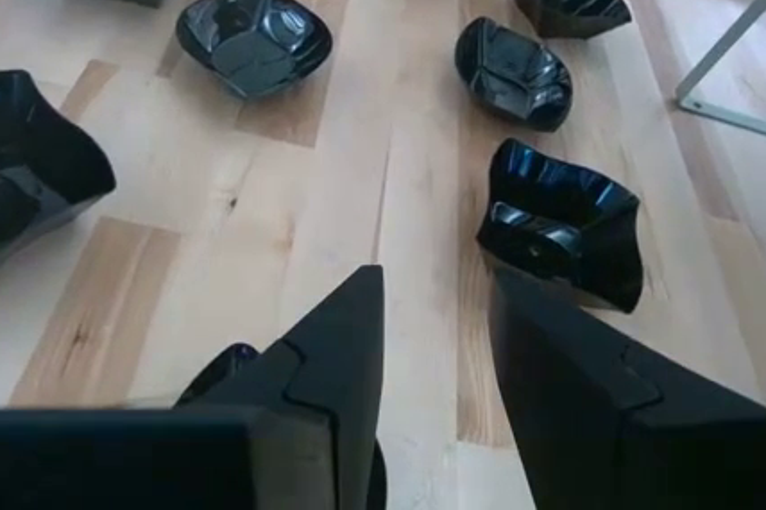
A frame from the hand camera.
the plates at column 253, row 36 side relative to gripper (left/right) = left
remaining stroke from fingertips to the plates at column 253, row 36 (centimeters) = 26.6
